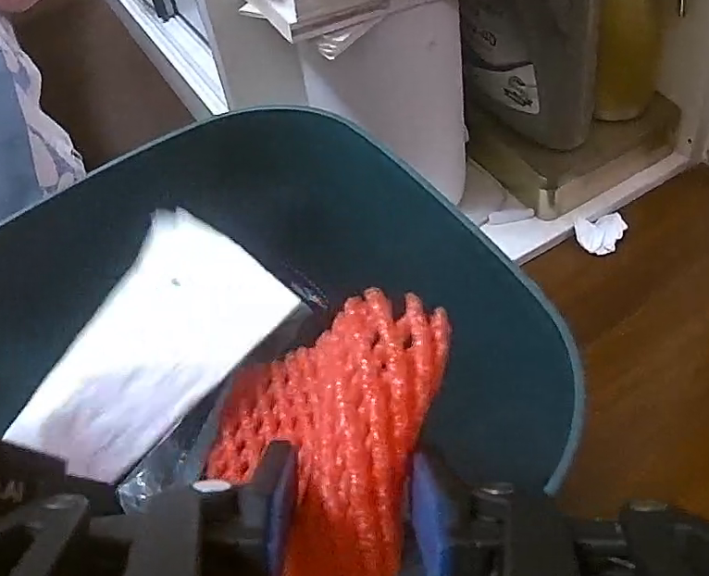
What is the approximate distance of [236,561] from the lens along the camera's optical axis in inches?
3.46

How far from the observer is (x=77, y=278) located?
0.30 meters

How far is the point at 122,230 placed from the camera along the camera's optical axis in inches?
11.98

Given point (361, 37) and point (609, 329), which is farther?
point (609, 329)

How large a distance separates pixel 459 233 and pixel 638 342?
0.55m

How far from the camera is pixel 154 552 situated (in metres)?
0.07

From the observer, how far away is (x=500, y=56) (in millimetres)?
747

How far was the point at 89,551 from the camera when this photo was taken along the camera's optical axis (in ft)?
0.26

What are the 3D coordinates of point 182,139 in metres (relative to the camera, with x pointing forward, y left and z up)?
(0.293, 0.075, 0.065)

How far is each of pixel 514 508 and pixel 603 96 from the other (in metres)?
0.79

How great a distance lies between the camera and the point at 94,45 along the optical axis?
1333 mm

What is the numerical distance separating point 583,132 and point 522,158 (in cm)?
8.2

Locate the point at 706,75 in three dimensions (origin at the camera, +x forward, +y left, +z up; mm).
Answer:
(774, -450, 273)

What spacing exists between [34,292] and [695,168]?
86.1 centimetres

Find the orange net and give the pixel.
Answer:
(339,408)

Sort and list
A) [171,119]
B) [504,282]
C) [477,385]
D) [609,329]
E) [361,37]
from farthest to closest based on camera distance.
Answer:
[171,119] > [609,329] > [361,37] > [477,385] > [504,282]

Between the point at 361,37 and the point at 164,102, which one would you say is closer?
the point at 361,37

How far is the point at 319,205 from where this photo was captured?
320 mm
